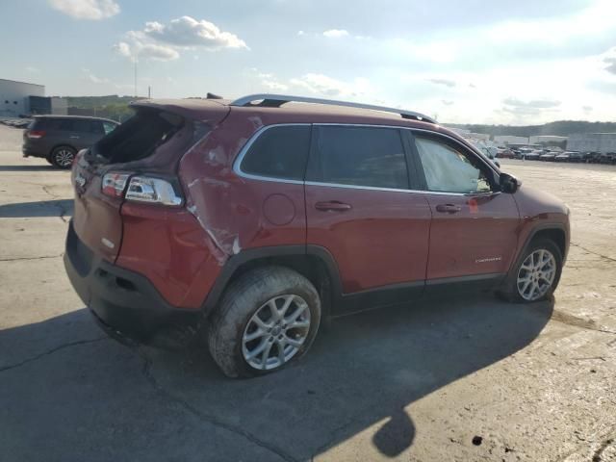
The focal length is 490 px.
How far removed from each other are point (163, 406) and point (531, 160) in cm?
7207

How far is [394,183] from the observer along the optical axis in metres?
3.77

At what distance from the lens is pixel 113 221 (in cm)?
293

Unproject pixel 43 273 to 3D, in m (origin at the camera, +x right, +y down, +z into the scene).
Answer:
(-2.73, 0.44, 5.10)

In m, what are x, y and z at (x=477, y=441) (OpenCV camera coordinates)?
(0.96, 1.19, 2.79)

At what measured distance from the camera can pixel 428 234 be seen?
392 cm

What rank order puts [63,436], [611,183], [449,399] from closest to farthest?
[63,436] → [449,399] → [611,183]

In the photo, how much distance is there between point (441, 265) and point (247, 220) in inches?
73.3

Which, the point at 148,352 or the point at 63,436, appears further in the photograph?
the point at 148,352

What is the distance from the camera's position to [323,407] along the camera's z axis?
3043mm

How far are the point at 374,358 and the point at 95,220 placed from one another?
220 cm

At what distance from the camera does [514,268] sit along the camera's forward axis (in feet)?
15.4

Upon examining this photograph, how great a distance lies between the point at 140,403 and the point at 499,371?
250 cm

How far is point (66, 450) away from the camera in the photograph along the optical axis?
2.51 metres

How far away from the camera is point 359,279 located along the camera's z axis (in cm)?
363

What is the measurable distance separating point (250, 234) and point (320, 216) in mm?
533

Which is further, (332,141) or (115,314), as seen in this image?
(332,141)

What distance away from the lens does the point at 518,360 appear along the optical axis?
149 inches

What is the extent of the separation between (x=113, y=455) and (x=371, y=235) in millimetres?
2114

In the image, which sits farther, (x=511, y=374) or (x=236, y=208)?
(x=511, y=374)

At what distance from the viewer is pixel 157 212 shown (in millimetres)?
2801

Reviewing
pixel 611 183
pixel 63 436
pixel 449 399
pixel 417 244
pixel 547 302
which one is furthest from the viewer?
pixel 611 183

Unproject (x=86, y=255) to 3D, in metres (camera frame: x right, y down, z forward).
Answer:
(-1.47, 0.16, 3.26)
